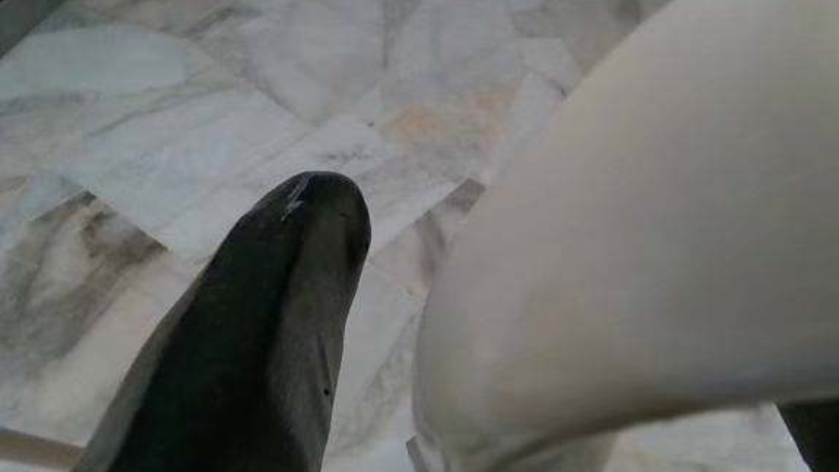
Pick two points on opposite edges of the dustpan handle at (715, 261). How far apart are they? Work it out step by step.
True size: about 3.9 cm
Opposite edges: (630, 35), (768, 400)
Apparent size = sqrt((768 - 630)^2 + (400 - 35)^2) = 390 px
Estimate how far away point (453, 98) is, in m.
1.174
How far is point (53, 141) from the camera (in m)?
1.082
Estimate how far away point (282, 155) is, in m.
1.062
